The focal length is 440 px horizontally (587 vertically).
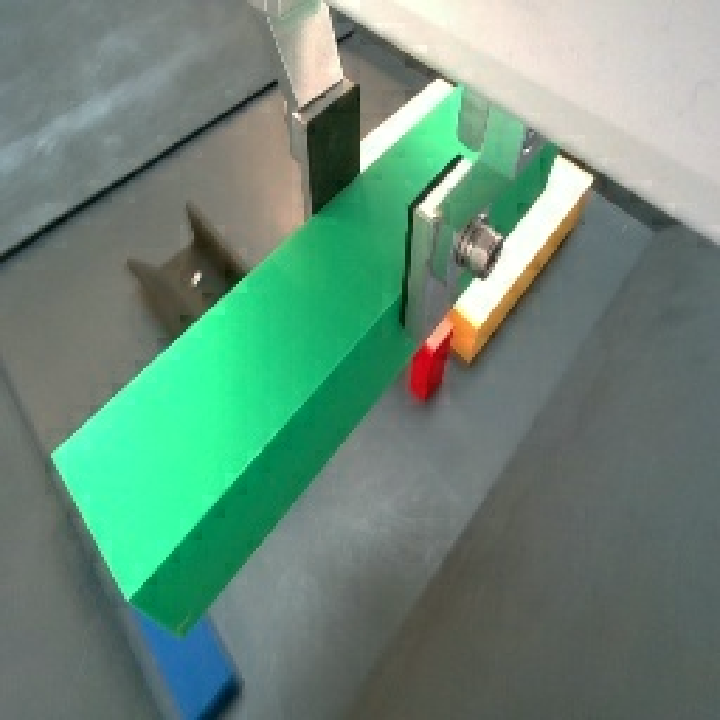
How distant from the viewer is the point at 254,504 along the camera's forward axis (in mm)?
122

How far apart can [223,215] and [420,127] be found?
432 mm

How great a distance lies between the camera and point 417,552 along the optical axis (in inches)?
14.77

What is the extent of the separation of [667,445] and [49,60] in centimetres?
71.6

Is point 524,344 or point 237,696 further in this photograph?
point 524,344

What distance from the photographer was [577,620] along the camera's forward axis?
0.256 meters

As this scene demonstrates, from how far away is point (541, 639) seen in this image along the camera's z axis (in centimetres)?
26.2

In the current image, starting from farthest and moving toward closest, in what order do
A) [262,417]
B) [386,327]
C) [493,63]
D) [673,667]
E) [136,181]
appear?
[136,181] → [673,667] → [386,327] → [262,417] → [493,63]

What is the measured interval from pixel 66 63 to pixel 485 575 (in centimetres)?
64.7

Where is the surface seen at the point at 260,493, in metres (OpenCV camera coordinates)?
(-0.026, 0.028, 0.122)

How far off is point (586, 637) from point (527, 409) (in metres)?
0.209

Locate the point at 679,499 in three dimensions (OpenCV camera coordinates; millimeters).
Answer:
(204, 65, 271)

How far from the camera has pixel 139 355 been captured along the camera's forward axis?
0.466 metres

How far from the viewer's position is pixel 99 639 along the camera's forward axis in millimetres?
329

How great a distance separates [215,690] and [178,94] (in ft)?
1.872

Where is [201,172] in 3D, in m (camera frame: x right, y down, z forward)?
(-0.206, -0.191, 0.597)

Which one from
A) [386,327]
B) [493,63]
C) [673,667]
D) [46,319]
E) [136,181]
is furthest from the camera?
[136,181]

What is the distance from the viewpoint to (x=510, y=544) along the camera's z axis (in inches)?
12.97

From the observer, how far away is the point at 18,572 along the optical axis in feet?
1.112

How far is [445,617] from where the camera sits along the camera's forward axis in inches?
12.60

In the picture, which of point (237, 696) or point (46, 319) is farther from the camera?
point (46, 319)

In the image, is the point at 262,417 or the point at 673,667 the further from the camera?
the point at 673,667

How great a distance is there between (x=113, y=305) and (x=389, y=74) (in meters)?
0.489
